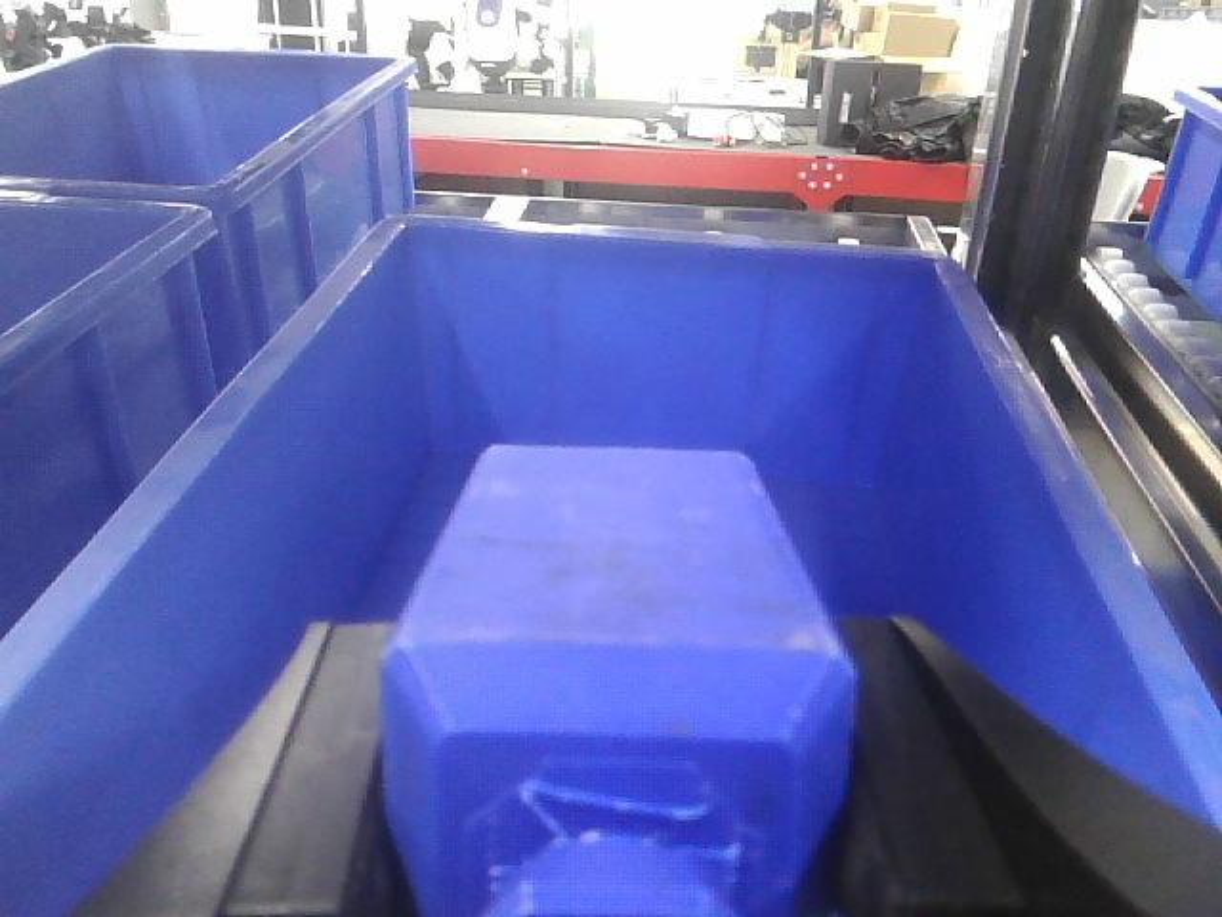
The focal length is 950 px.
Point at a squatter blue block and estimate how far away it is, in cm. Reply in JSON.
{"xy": [621, 669], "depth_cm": 7.5}
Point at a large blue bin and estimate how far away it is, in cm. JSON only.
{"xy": [1186, 239], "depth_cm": 92.9}
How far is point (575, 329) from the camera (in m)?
0.61
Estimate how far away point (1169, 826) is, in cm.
7.2
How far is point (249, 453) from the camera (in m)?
0.39
